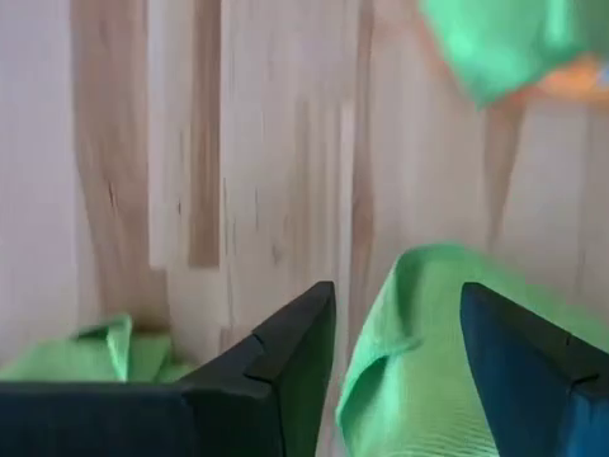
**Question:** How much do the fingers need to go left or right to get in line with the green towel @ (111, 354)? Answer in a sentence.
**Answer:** The TCP must translate sideways to align with the green towel @ (111, 354), by 6 in to the left.

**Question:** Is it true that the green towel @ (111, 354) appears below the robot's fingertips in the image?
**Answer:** Yes.

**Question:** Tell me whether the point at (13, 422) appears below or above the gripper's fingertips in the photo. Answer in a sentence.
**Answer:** In the photo, the point at (13, 422) is below the gripper's fingertips.

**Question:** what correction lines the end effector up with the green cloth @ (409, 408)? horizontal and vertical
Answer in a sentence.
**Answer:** To center the green cloth @ (409, 408) on the tool axis, the gripper moves 0 in to the right and 3 in down.

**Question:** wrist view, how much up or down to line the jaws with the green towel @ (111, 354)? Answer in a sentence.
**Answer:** Aligning the fingers with the green towel @ (111, 354), as seen in the wrist camera, takes a vertical move of 4 in down.

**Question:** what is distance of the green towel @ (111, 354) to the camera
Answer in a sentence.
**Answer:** The camera is separated from the green towel @ (111, 354) by 9 in.

